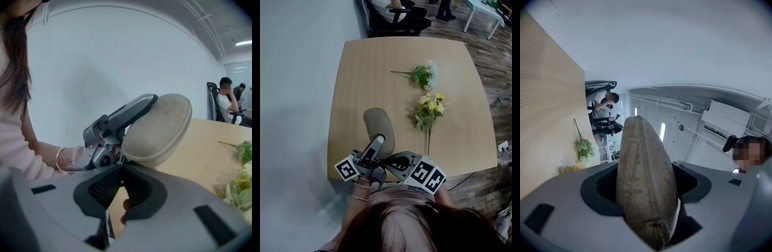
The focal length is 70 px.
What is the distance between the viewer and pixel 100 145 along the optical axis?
121 millimetres

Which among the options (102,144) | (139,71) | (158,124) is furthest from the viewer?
(139,71)

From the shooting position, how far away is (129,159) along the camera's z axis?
114mm

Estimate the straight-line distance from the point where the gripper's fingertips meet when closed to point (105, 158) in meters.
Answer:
0.025

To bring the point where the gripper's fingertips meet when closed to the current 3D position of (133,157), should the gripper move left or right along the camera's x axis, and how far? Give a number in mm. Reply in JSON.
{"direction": "right", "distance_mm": 23}

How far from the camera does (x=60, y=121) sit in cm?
33.2

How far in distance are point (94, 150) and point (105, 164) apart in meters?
0.030

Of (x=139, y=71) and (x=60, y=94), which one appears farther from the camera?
(x=139, y=71)

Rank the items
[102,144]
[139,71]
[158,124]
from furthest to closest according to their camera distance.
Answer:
[139,71], [102,144], [158,124]

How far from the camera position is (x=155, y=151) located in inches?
3.79

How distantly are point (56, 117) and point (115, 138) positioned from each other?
41.4 cm

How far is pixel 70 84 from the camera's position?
0.314m

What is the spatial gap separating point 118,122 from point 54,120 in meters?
0.435

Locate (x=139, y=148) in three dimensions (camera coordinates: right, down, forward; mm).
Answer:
(19, 33, 104)

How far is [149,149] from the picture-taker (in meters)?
0.099

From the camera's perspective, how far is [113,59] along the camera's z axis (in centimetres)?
35.9

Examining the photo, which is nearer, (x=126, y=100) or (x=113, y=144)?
(x=113, y=144)

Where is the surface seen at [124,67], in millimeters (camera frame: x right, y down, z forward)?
(-8, -357, 388)

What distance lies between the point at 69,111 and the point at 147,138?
42.4 cm

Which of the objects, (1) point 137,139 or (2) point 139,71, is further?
(2) point 139,71

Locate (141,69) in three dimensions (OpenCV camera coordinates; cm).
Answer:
(10.2, -37.5, 42.4)

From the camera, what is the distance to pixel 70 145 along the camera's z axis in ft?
1.203

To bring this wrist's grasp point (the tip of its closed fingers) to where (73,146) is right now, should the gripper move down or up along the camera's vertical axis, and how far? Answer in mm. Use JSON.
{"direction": "down", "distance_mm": 67}

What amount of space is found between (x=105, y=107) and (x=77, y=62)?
315 mm

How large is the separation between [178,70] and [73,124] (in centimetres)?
96.8

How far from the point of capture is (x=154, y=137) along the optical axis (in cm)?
10.1

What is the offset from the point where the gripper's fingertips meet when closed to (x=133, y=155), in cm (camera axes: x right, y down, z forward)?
(2.2, -0.9, 0.1)
